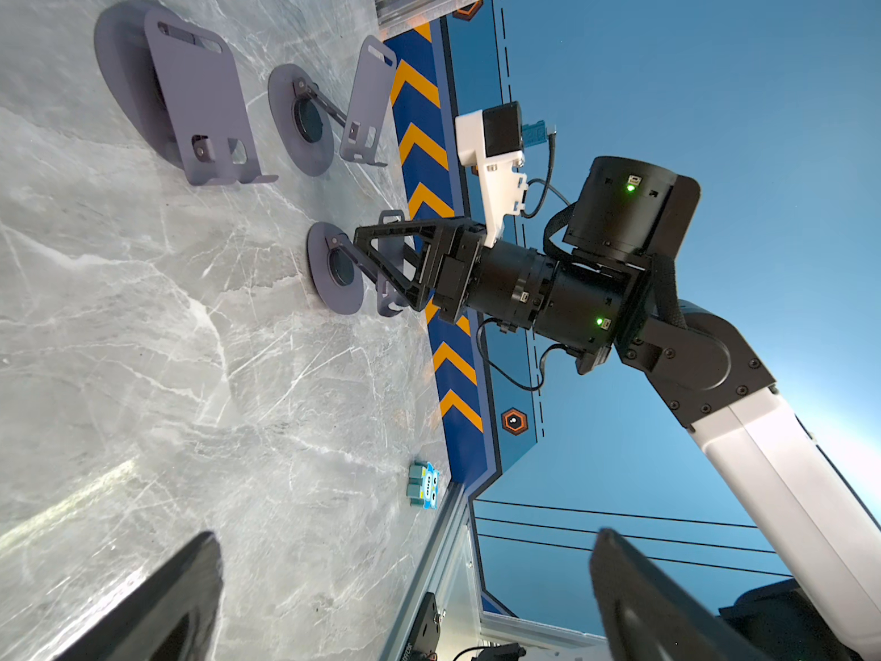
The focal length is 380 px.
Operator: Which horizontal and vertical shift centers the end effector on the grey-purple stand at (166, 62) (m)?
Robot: left: 0.128 and up: 0.117
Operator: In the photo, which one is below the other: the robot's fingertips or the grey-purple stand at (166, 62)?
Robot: the robot's fingertips
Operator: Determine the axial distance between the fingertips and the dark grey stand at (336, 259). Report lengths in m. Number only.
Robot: 0.294
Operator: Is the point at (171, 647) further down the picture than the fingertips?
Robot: yes
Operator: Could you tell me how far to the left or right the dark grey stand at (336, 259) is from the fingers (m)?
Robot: left: 0.069
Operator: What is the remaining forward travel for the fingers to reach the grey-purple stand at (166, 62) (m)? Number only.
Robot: 0.178
